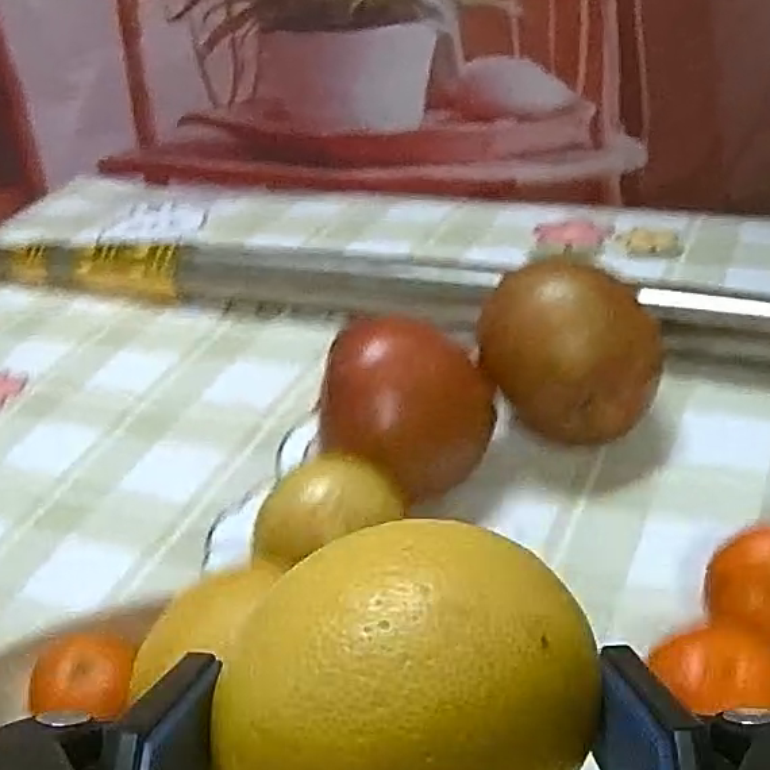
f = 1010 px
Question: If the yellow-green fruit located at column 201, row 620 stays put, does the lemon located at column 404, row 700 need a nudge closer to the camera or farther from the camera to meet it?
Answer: farther

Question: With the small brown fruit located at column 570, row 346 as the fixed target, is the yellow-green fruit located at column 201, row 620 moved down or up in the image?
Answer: up

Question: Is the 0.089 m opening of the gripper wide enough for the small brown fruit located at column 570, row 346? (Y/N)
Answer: Y

